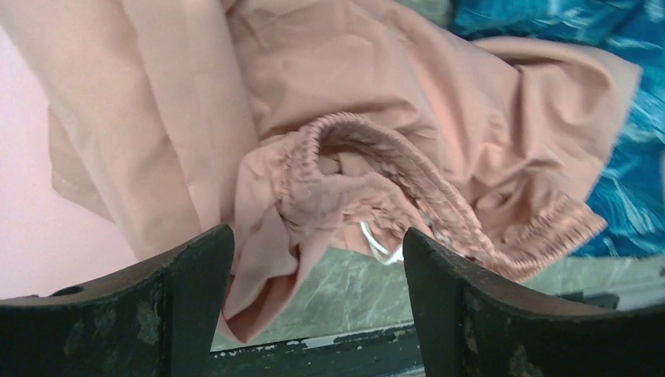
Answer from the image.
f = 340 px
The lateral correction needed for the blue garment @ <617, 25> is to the right.
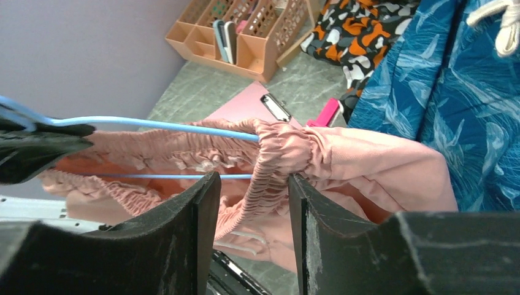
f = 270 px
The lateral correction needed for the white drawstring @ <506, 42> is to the right.
